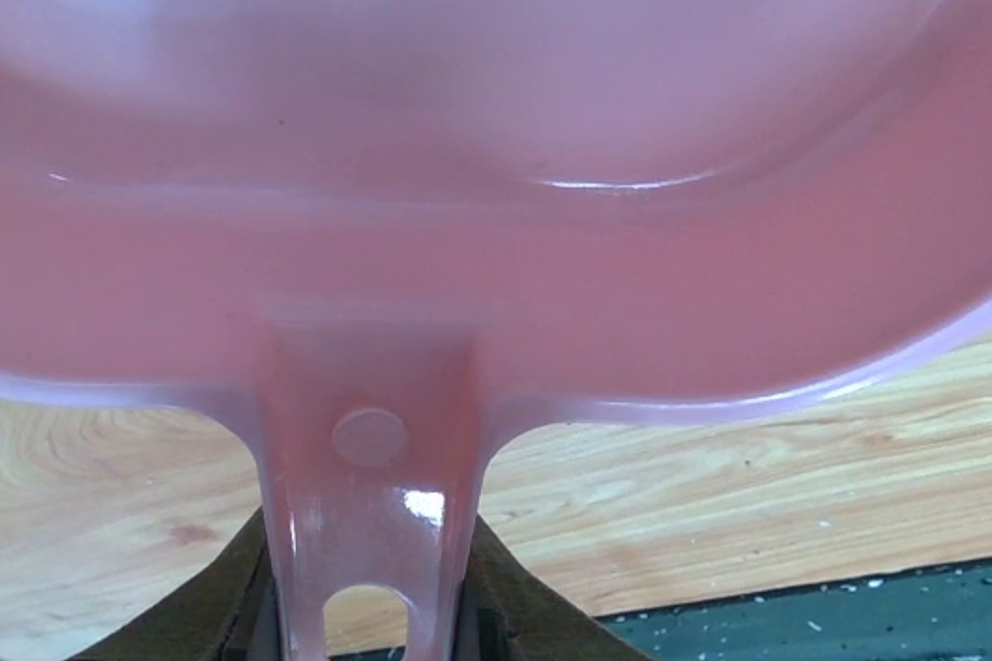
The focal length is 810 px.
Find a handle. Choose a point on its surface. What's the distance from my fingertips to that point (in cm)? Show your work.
Where the fingertips would meet: at (370, 513), depth: about 14.9 cm
Handle: at (371, 467), depth: about 9.5 cm
Ahead = object depth - fingertip depth = 9.5 - 14.9 = -5.4 cm
Right of the fingertips: about 0.1 cm
Down from the fingertips: about -1.2 cm
Straight-line distance = sqrt(ahead^2 + right^2 + down^2) = sqrt((-5.4)^2 + 0.1^2 + (-1.2)^2) = 5.5 cm
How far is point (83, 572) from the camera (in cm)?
29.4
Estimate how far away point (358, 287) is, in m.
0.10
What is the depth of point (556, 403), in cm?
8.9
